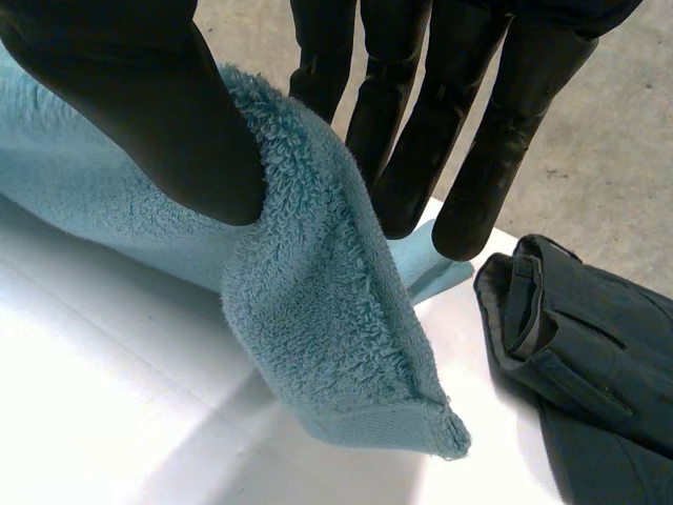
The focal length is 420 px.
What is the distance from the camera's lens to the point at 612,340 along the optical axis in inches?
10.24

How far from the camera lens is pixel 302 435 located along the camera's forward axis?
0.20 metres

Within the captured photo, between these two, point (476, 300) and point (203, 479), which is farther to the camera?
point (476, 300)

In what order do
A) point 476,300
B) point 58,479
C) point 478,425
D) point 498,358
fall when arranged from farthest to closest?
point 476,300
point 498,358
point 478,425
point 58,479

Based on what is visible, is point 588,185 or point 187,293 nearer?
point 187,293

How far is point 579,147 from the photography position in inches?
22.33

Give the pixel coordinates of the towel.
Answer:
(327, 317)

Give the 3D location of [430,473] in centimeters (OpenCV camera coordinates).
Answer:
(4.8, 11.1, 20.3)

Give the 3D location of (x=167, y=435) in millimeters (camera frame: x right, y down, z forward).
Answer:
(-70, 79, 175)

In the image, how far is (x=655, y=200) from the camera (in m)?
0.55

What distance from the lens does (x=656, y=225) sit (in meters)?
0.56

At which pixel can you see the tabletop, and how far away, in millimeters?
(106,400), 178 millimeters

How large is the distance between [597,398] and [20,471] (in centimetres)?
27.0

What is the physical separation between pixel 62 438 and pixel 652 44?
2.251 feet

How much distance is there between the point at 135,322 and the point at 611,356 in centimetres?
26.8

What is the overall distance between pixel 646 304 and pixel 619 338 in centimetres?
7.0

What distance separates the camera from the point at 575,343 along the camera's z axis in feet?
0.77

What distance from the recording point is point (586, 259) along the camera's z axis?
607 millimetres

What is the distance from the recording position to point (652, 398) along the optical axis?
226 mm
